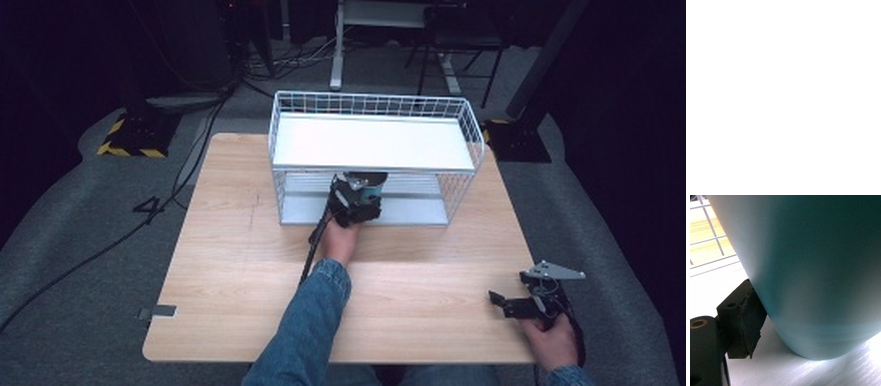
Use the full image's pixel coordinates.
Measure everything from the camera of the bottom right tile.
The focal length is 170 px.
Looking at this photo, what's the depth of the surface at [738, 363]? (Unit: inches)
It's 4.3 in away.
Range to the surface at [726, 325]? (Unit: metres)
That's 0.077 m.
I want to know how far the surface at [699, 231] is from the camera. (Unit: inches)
The camera is 8.7 in from the surface at [699, 231].
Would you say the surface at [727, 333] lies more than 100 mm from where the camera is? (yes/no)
No
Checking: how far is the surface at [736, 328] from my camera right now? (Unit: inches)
Depth: 3.0 in.
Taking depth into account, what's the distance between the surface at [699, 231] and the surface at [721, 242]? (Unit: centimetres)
Just about 4.0 cm.
